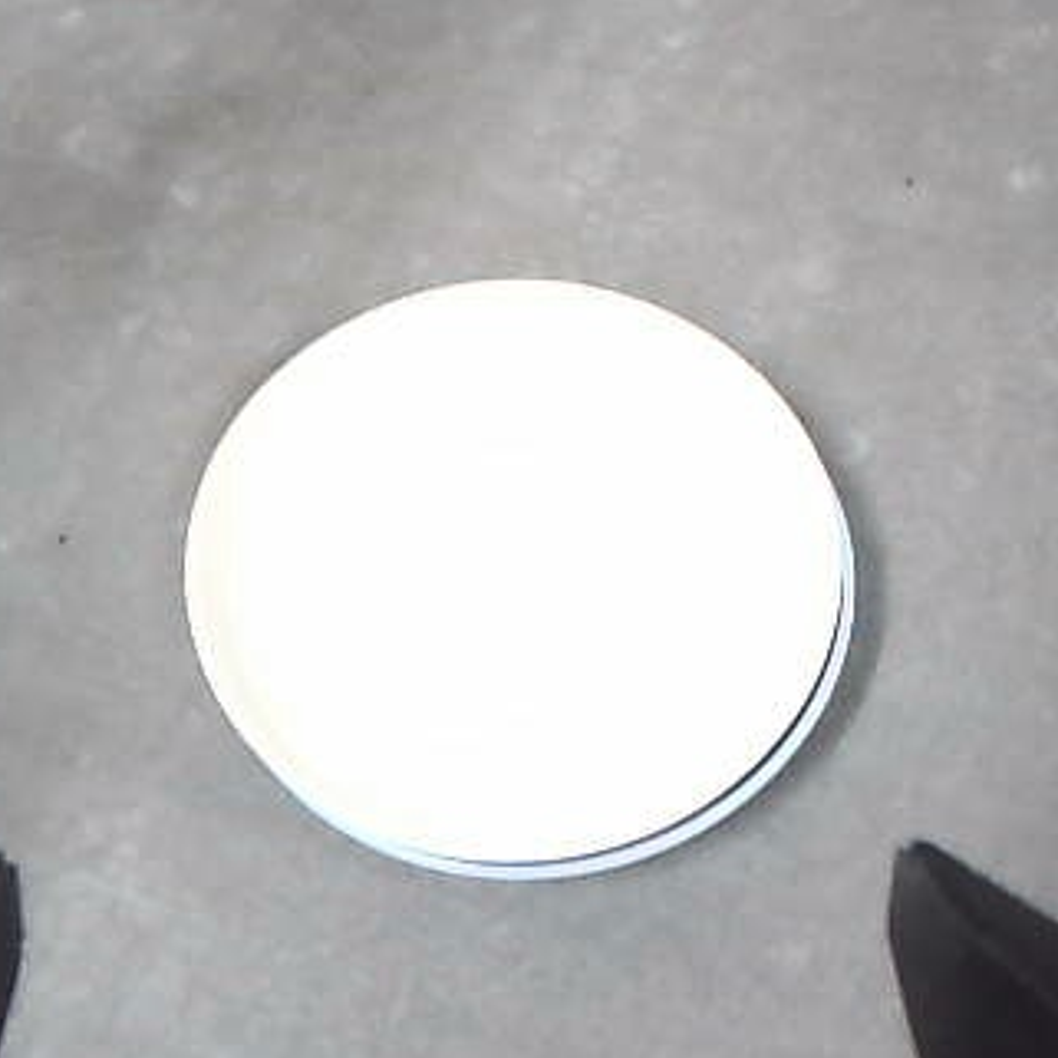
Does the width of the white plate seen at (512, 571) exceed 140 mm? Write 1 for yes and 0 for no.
1

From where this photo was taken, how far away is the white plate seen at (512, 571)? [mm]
About 488 mm

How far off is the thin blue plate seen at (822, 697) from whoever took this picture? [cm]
About 44.5 cm

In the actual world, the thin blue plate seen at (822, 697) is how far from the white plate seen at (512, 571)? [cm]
About 10.7 cm

